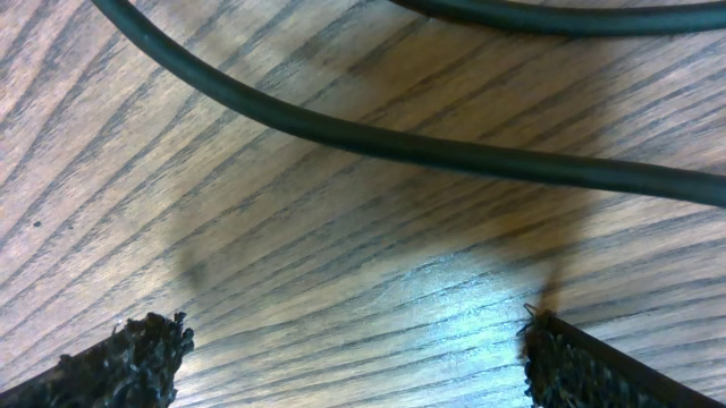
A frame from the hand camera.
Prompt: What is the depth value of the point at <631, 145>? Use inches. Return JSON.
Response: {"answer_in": 3.0}

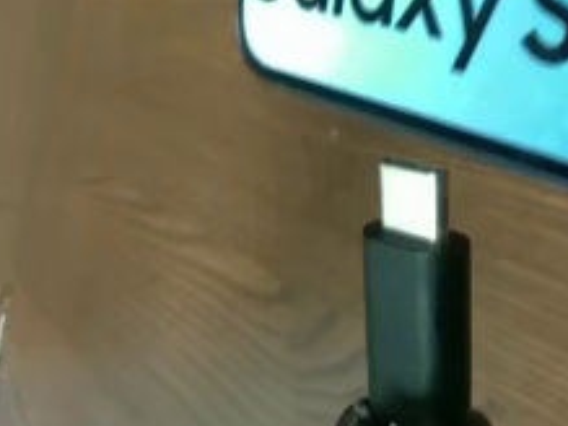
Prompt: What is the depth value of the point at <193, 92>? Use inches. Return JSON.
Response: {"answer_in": 19.2}

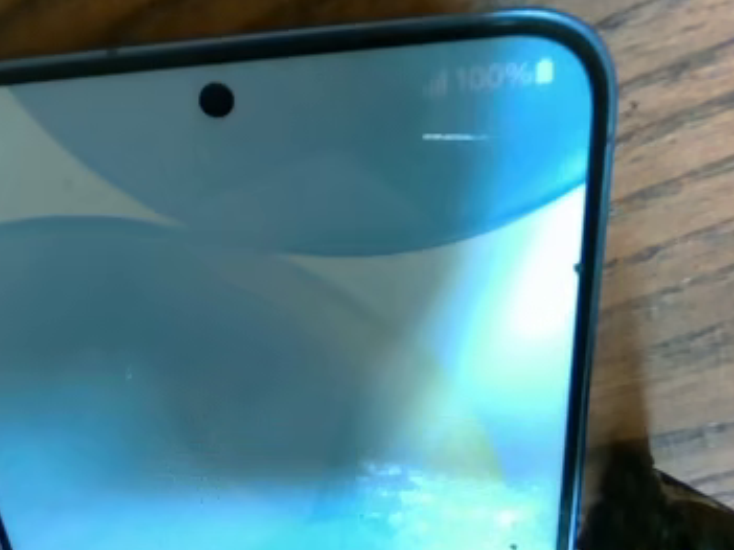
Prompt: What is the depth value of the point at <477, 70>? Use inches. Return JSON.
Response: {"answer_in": 2.7}

